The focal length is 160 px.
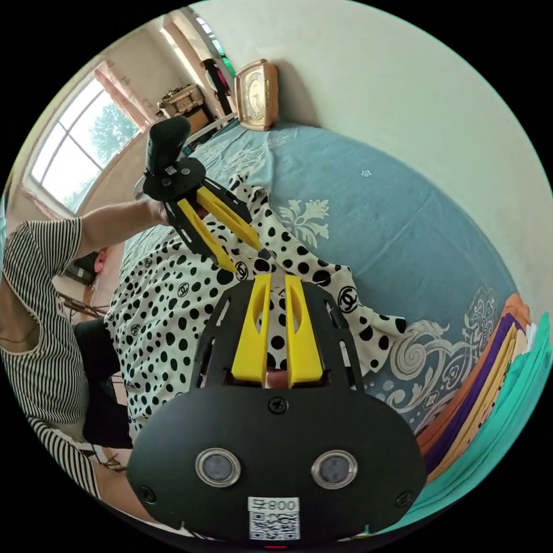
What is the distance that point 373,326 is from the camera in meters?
0.215

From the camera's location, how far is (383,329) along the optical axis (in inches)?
8.25

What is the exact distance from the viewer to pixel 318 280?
0.960ft

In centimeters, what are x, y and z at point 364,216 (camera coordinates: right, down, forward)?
(19.2, -13.8, 30.7)

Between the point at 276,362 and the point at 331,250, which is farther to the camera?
the point at 331,250

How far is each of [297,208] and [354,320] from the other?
28.4 cm

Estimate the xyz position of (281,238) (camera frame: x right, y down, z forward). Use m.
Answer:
(0.010, -0.091, 0.341)

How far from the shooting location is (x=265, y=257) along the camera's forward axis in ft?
1.133

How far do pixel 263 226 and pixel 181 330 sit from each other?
319 mm

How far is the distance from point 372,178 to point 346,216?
0.165m

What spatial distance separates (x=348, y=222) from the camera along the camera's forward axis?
31.6 cm

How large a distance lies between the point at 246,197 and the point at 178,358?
0.446 meters

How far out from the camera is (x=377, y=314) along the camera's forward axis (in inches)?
8.86

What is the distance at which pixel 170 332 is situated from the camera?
13.48 inches

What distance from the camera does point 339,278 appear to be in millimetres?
255

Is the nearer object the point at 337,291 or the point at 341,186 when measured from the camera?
the point at 337,291

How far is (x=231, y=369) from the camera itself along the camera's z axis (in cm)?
6.1

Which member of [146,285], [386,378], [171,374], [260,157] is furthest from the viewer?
[260,157]

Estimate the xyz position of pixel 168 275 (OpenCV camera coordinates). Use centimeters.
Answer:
(-33.1, -1.4, 43.0)

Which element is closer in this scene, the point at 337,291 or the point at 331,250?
the point at 337,291

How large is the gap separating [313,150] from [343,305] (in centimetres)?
53.2

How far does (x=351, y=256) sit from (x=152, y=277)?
0.583m

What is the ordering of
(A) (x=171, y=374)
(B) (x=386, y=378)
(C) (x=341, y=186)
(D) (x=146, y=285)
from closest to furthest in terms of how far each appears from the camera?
(B) (x=386, y=378) → (A) (x=171, y=374) → (C) (x=341, y=186) → (D) (x=146, y=285)
